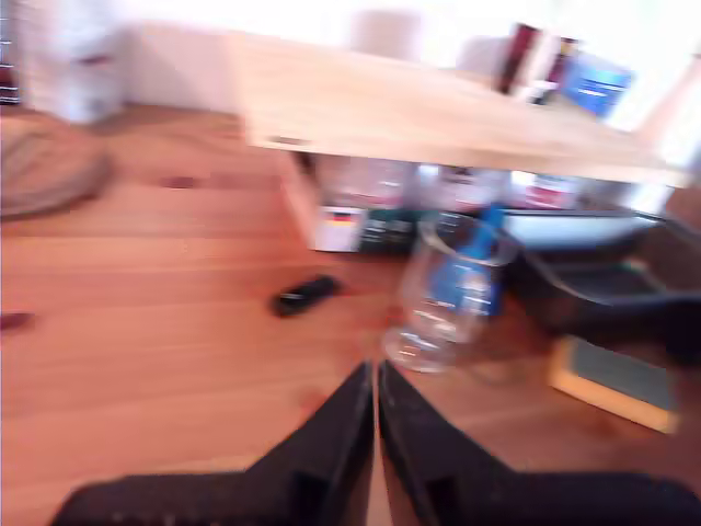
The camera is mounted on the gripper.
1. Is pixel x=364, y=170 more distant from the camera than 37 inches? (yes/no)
no
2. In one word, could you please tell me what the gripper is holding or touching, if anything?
Nothing
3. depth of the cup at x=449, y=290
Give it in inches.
13.8 inches
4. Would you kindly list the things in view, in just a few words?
Gripper, wooden table, clear glass, blue object, small black object, pale board, box, dark tray, sponge-like block.
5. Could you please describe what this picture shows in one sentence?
A blurry view over a dark gripper shows a reddish-brown wooden table with a clear glass holding something blue, a small black object, a dark tray, and a pale wooden board resting on top of a box.
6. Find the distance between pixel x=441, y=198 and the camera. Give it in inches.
20.1 inches
